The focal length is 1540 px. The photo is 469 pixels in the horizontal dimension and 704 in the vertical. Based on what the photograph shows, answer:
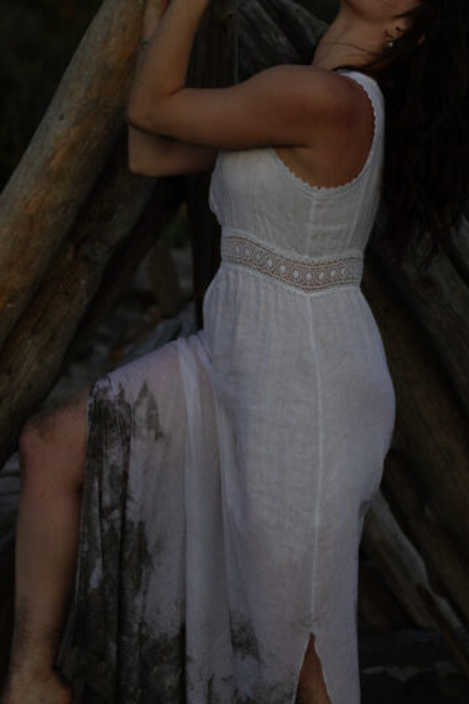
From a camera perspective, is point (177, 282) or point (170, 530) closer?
point (170, 530)

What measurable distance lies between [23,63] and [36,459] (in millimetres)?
10605

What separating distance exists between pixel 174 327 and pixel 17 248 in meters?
1.12

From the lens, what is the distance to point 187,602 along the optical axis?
313 centimetres

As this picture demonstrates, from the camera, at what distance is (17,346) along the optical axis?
326 cm

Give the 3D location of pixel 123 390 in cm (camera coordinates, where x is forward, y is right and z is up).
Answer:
(308, -22, -8)

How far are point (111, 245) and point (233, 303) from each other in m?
0.36

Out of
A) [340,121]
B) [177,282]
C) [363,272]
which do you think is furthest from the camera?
[177,282]

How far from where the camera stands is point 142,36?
298 centimetres

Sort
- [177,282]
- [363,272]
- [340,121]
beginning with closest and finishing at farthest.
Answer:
[340,121] < [363,272] < [177,282]

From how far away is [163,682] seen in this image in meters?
3.17

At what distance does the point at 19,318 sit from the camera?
3165 millimetres

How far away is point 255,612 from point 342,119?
99cm

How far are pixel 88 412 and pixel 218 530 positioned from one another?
37 cm

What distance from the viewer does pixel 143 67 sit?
287cm

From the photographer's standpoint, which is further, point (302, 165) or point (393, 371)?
point (393, 371)

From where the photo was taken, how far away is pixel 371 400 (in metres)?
3.13

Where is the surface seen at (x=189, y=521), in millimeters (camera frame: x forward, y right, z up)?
(3124, -92, -344)

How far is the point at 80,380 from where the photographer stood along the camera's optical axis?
302 inches

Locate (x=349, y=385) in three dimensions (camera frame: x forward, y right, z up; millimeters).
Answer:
(3088, 231, -68)

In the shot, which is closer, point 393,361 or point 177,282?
point 393,361

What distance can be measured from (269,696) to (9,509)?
1.65m

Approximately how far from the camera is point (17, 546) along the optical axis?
3151mm
